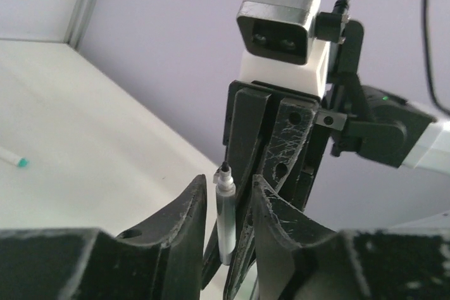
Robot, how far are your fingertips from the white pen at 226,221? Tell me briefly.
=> The straight-line distance between the gripper tips and the white pen at 226,221 is 2.2 cm.
